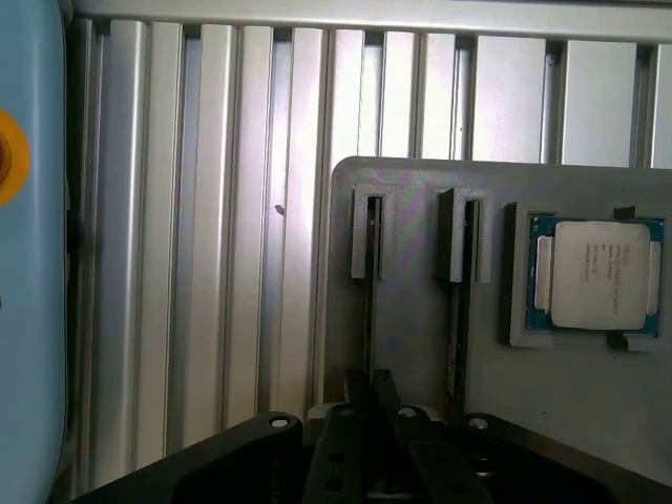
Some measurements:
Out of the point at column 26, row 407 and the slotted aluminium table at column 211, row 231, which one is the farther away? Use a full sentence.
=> When the point at column 26, row 407 and the slotted aluminium table at column 211, row 231 are compared by camera distance, the farther is the slotted aluminium table at column 211, row 231.
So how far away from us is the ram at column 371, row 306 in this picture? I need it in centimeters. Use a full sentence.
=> The ram at column 371, row 306 sits 17 cm from the camera.
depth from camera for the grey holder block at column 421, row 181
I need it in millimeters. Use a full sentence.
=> Relative to the camera, the grey holder block at column 421, row 181 sits at a depth of 174 mm.
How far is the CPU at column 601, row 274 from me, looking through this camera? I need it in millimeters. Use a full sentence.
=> The range from the camera to the CPU at column 601, row 274 is 160 mm.
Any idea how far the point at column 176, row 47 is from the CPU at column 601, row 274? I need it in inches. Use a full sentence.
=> Taking depth into account, the point at column 176, row 47 and the CPU at column 601, row 274 are 8 in apart.
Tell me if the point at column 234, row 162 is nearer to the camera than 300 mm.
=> Yes.
